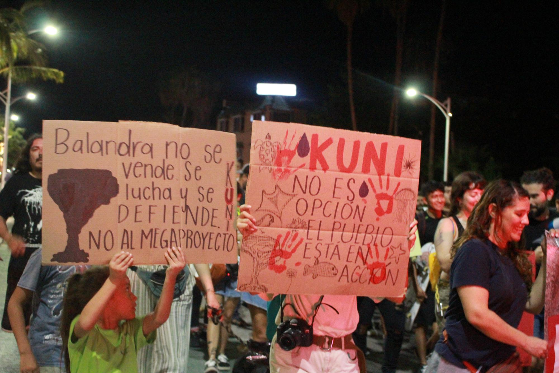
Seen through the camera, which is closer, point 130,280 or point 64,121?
point 64,121

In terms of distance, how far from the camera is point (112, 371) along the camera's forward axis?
2.90 meters

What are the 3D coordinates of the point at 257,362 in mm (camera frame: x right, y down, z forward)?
(-182, 1442, 4637)

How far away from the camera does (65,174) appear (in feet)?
8.76

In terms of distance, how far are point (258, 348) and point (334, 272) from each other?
2.34 meters

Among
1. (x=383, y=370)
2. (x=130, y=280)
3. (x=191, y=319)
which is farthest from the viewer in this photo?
(x=191, y=319)

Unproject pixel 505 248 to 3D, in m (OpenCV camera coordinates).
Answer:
(1.19, 0.33, 2.98)

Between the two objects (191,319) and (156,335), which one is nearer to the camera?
(156,335)

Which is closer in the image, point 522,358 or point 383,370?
point 522,358

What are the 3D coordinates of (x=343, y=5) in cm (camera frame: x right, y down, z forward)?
(349, -986, 3078)

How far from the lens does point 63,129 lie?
8.80ft

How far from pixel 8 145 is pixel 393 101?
2977cm

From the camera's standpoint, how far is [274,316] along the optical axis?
4.05 meters

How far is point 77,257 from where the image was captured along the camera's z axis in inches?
105

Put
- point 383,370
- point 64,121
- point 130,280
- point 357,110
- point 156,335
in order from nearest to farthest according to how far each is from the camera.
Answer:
point 64,121 → point 156,335 → point 130,280 → point 383,370 → point 357,110

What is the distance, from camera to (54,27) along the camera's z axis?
20.7m

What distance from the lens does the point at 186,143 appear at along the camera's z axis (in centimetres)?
287

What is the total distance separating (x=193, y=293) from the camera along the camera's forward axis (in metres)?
6.87

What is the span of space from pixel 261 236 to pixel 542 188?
11.4 ft

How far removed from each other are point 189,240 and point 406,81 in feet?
112

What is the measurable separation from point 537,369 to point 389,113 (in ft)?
126

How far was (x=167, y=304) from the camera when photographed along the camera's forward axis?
294cm

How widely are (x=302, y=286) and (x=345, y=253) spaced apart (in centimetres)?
29
